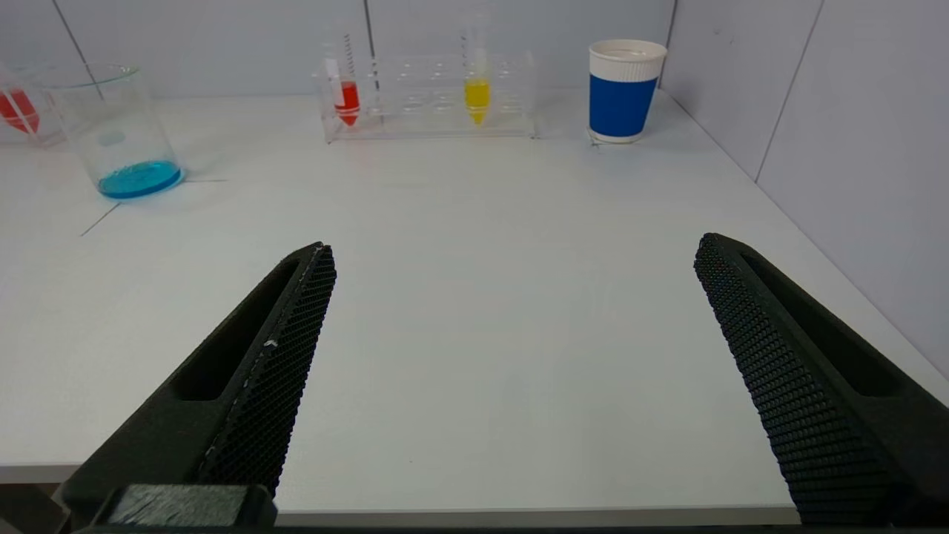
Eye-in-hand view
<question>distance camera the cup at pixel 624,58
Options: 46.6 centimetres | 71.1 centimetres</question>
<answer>46.6 centimetres</answer>
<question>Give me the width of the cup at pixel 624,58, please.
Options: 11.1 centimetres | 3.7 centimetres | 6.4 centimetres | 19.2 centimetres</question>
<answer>6.4 centimetres</answer>
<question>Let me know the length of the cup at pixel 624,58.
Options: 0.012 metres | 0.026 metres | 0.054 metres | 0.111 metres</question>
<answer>0.111 metres</answer>
